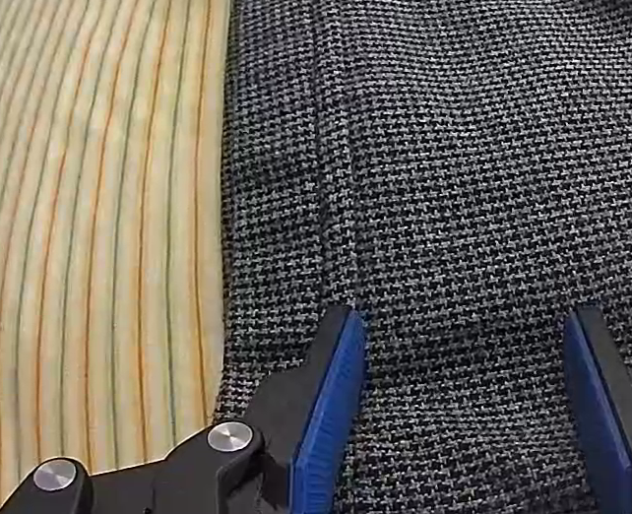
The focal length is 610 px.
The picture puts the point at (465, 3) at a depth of 16.3 cm.
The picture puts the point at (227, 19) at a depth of 20.7 cm.
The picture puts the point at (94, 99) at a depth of 20.5 cm.
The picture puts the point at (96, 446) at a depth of 15.0 cm.
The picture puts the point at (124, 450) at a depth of 14.7 cm.
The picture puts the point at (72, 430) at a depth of 15.3 cm.
